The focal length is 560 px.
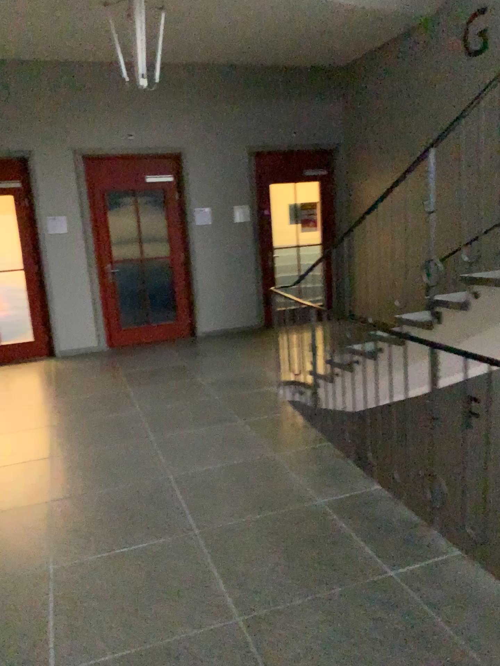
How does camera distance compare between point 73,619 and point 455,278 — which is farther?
point 455,278

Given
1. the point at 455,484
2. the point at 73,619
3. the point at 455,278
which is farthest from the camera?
the point at 455,278

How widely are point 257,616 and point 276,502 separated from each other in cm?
88

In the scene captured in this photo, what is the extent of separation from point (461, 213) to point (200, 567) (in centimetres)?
236

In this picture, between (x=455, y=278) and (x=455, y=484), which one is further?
(x=455, y=278)

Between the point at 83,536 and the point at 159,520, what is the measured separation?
1.24 feet

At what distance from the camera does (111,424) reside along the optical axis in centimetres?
434

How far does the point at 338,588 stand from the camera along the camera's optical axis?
2.27 meters

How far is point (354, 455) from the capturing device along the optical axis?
11.5ft

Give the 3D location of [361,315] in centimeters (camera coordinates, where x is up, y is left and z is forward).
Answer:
(8, -86, 422)

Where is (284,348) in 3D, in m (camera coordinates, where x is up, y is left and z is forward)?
(-0.19, -0.29, 4.55)

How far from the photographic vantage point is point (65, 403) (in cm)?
493

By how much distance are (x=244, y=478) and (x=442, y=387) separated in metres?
1.34

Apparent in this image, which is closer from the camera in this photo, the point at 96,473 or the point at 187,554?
the point at 187,554

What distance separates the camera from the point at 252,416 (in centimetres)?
433

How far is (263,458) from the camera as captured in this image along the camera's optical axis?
11.7 ft

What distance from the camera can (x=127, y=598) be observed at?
228cm

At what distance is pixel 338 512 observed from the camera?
2.85m

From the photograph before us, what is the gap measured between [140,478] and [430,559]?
173 centimetres

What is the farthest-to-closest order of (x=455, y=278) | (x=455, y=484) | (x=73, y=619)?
(x=455, y=278) > (x=455, y=484) > (x=73, y=619)

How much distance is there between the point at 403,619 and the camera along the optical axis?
6.82 feet

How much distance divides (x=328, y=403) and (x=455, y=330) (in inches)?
49.8

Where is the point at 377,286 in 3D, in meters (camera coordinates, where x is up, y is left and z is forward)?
(0.28, -0.92, 3.96)
